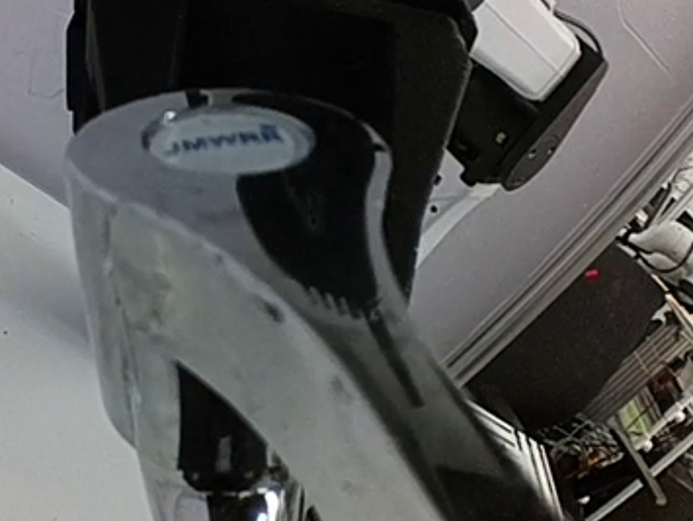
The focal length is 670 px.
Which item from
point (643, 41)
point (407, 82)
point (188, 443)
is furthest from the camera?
point (643, 41)

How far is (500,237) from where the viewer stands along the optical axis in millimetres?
802

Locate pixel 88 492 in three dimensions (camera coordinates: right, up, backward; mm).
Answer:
(-199, -189, -480)

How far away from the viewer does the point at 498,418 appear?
1.050 meters

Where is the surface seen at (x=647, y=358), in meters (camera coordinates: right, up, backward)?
(1.358, -0.443, -2.783)

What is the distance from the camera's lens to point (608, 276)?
148.7 centimetres

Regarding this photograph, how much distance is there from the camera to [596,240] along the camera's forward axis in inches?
30.92

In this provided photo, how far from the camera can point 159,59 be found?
0.121m

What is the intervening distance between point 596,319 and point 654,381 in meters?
1.510

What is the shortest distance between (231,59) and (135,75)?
0.98 inches

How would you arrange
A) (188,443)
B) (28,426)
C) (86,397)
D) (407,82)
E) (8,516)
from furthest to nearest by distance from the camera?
(86,397) > (28,426) > (8,516) > (407,82) > (188,443)

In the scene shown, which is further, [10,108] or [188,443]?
[10,108]

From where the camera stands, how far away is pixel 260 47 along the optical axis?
137mm

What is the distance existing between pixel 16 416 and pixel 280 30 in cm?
46.5

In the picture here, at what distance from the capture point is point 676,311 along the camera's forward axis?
8.960 ft

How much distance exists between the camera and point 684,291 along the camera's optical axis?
195.4cm

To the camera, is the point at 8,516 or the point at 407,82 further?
the point at 8,516

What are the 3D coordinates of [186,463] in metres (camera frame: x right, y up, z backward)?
(-0.017, -0.022, -0.068)

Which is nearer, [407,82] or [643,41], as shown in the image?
[407,82]

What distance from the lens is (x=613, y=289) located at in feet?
4.949

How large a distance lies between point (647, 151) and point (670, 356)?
2312 mm

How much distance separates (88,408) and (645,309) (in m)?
1.396

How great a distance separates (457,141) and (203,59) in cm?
36.7
